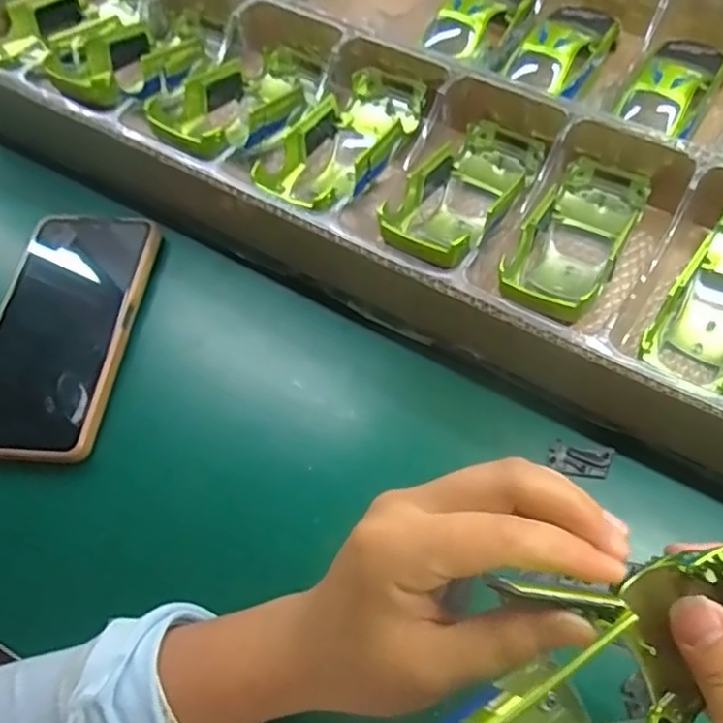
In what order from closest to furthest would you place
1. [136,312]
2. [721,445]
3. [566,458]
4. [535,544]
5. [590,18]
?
[535,544] → [721,445] → [566,458] → [136,312] → [590,18]

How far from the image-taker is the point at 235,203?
1.348 ft

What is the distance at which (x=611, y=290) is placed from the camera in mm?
377

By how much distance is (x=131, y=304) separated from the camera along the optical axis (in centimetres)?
41.2

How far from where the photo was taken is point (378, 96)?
46.6cm

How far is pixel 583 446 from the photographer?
0.326m

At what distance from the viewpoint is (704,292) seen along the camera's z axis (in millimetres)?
352

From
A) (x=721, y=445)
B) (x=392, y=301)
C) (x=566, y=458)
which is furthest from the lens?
(x=392, y=301)

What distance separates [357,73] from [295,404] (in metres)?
0.234

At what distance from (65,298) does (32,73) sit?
150 millimetres

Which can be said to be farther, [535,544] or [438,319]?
[438,319]

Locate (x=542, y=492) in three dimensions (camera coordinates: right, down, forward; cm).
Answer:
(5.4, 3.9, 18.2)

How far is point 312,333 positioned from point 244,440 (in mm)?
76

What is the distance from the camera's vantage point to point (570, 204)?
1.307 ft

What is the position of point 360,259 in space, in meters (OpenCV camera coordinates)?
(0.001, -0.054, 0.369)

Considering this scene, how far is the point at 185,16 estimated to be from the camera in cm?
53.8

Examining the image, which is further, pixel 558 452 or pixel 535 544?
pixel 558 452

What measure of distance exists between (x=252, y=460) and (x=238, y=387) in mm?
44

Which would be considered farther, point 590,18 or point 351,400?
point 590,18

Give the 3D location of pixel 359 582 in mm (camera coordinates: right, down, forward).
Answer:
(-1, 65, 181)

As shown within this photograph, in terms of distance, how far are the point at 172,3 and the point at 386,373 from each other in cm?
33.5

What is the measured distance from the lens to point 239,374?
0.380 metres

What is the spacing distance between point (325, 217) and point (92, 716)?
260mm
